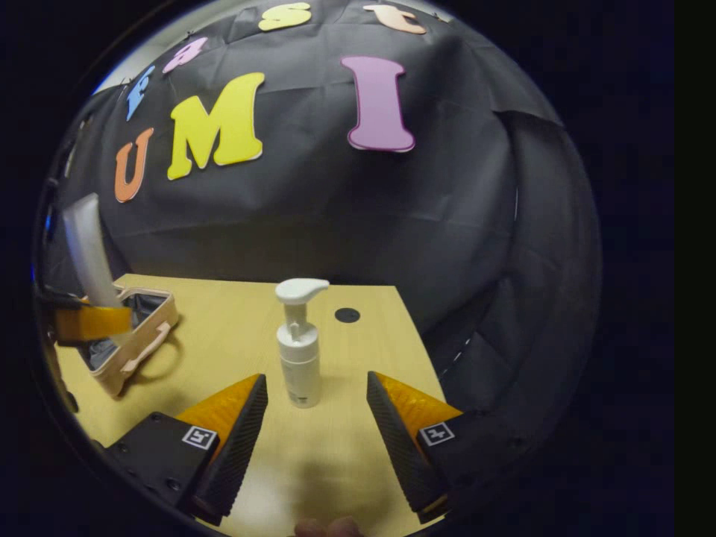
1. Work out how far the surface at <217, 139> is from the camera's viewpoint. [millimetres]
Depth: 524 mm.
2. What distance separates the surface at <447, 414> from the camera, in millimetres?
Maybe 87 mm.
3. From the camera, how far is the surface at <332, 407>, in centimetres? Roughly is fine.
It's about 30 cm away.
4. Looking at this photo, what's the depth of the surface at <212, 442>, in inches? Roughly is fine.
Depth: 2 in.
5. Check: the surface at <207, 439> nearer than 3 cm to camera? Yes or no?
No
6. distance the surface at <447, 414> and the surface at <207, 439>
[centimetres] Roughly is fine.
That's roughly 10 cm.
